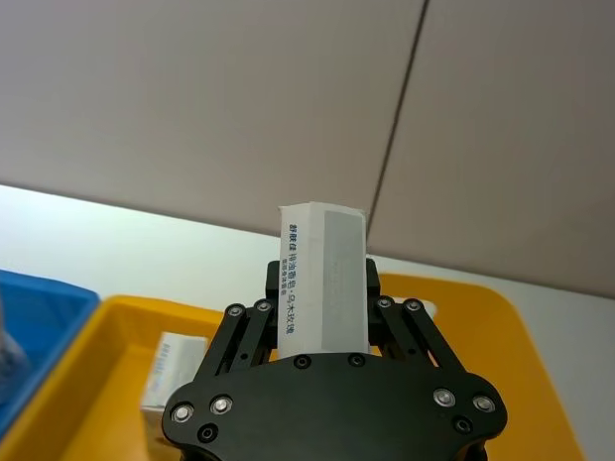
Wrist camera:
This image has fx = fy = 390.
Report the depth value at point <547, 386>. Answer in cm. 30.2 centimeters.
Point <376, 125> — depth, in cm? 41.8 centimeters.
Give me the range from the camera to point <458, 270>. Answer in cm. 51.8 centimeters.
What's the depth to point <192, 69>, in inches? 16.8 inches.
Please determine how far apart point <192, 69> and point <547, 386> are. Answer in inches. 17.8 inches.
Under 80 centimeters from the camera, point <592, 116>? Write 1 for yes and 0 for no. 1
